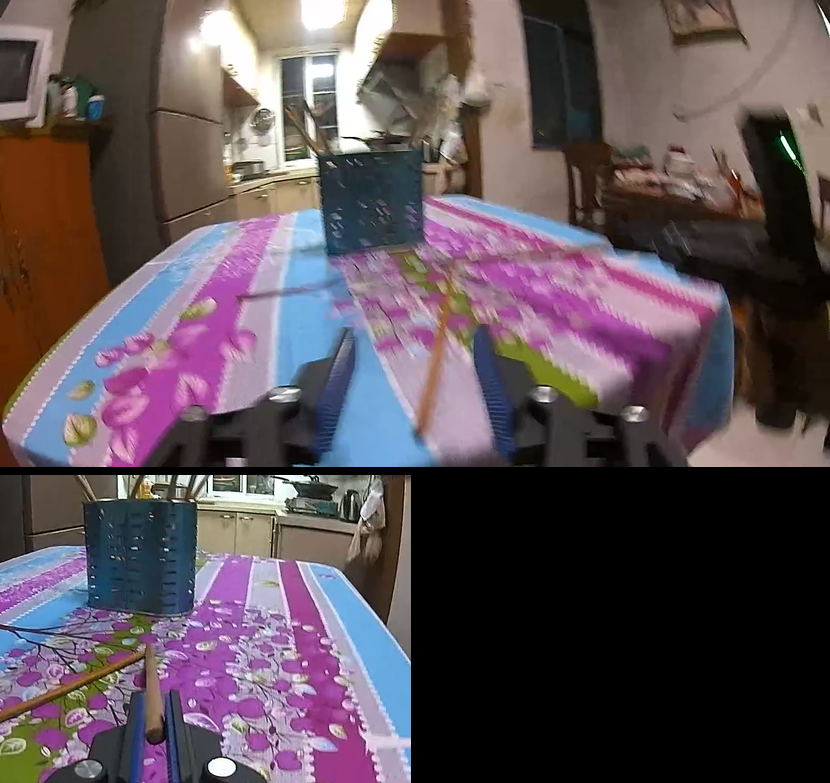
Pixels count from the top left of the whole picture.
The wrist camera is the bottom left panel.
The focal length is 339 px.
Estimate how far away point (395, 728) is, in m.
0.200
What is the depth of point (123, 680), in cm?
28.1
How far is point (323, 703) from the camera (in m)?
0.239
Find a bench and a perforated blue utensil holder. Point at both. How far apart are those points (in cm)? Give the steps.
Bench: at (355, 625), depth ≈ 38.6 cm
Perforated blue utensil holder: at (142, 557), depth ≈ 39.4 cm
Offset across the image ≈ 28.9 cm
Depth offset = 39.4 − 38.6 = 0.8 cm
Distance = √(offset across the image² + depth offset²) = √(28.9² + 0.8²) = 28.9 cm
